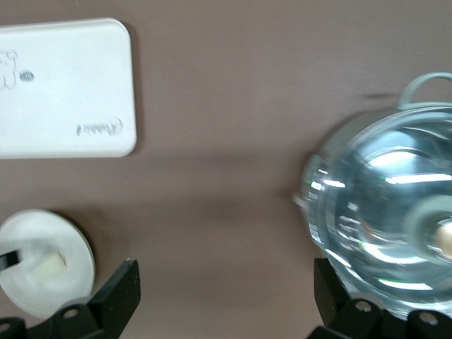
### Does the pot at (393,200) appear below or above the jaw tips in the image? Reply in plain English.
In the image, the pot at (393,200) is above the jaw tips.

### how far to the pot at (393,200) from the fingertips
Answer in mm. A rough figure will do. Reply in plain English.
It measures 317 mm.

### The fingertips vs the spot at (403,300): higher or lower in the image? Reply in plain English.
The fingertips are higher in the image.

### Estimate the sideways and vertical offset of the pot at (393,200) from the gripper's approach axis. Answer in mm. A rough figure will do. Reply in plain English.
It's 213 mm to the right and 28 mm down in the gripper's frame.

